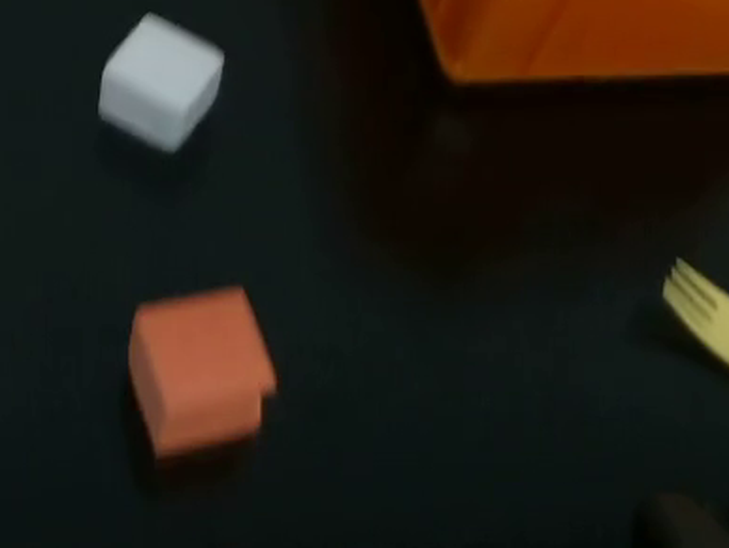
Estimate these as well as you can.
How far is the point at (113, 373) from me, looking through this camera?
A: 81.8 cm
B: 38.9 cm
B

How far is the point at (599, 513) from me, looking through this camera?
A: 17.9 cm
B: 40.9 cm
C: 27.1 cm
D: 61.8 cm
B

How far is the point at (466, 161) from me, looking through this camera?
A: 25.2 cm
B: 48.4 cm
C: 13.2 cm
B

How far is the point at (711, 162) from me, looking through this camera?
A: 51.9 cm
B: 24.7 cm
A

